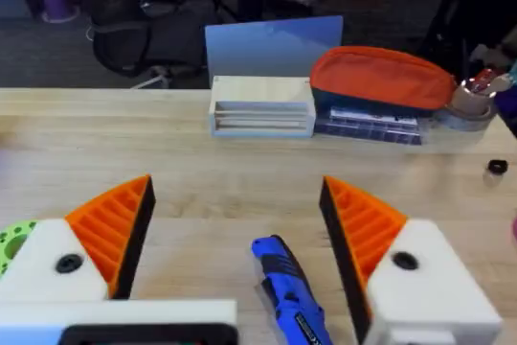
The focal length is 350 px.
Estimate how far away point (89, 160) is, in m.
0.60
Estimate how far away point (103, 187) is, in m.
0.56
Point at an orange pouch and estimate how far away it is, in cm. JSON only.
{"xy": [377, 80], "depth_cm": 59.1}
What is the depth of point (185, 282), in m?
0.46
